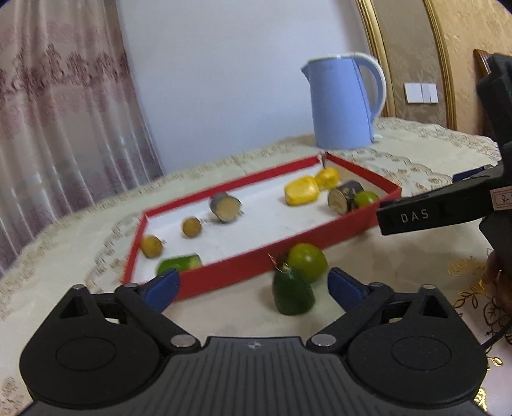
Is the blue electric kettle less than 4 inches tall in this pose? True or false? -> False
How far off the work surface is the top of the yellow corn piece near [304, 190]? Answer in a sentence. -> It reaches 1.1 inches.
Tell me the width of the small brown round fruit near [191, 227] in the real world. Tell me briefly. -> roughly 1.0 inches
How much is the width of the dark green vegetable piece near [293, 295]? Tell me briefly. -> 1.1 inches or so.
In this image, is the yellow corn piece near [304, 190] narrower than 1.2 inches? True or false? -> False
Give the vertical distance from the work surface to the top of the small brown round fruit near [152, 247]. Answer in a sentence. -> Its top is 1.1 inches up.
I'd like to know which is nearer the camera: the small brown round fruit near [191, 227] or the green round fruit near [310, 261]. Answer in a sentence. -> It's the green round fruit.
